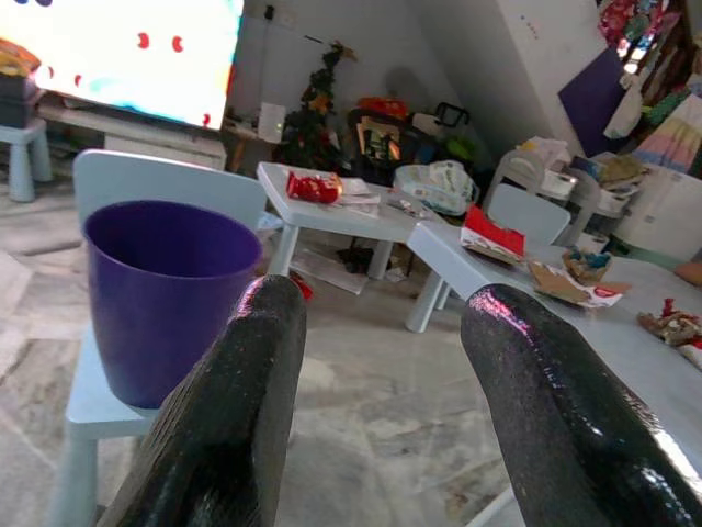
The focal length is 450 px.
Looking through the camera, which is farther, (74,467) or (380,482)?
(380,482)

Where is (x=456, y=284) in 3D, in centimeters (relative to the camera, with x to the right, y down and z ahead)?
(14.3, 3.8, 61.2)

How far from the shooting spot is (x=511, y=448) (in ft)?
0.258

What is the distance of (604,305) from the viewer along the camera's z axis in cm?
56.6

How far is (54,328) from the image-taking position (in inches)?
50.05

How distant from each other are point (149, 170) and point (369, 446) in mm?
905

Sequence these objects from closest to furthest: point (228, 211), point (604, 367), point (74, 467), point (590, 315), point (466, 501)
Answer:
1. point (604, 367)
2. point (590, 315)
3. point (74, 467)
4. point (228, 211)
5. point (466, 501)

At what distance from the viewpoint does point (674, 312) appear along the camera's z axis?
0.588m

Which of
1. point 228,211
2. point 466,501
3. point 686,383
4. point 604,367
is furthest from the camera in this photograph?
point 466,501

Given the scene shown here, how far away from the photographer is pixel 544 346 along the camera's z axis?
72 millimetres

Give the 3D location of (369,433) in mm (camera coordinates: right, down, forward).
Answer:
(47, 508, 1282)

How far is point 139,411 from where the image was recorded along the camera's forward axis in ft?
2.548

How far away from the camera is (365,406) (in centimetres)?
137.3

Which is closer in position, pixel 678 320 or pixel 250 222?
pixel 678 320

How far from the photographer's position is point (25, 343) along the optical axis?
1194mm

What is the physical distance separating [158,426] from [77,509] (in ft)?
3.261

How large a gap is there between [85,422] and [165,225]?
1.199 ft

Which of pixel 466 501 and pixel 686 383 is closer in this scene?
pixel 686 383

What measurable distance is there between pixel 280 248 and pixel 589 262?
3.112 ft

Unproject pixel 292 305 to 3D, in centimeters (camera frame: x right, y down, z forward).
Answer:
(-1.2, 0.9, 8.6)

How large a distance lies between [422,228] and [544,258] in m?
0.209

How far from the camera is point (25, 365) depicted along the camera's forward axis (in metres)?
1.134

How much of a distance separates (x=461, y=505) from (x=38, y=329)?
1.254 m
